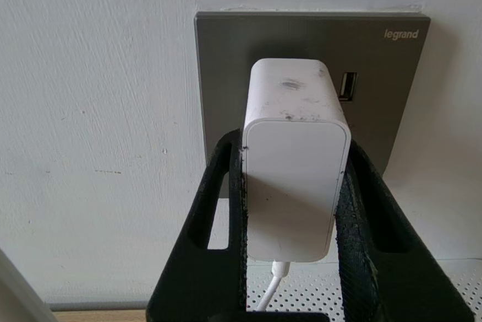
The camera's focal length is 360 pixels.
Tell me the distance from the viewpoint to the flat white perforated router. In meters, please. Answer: 0.201 meters, roughly.
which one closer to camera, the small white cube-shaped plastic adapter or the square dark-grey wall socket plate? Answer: Should be the small white cube-shaped plastic adapter.
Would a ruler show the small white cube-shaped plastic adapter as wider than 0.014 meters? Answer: Yes
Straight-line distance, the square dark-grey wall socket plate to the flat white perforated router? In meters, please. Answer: They're about 0.142 meters apart.
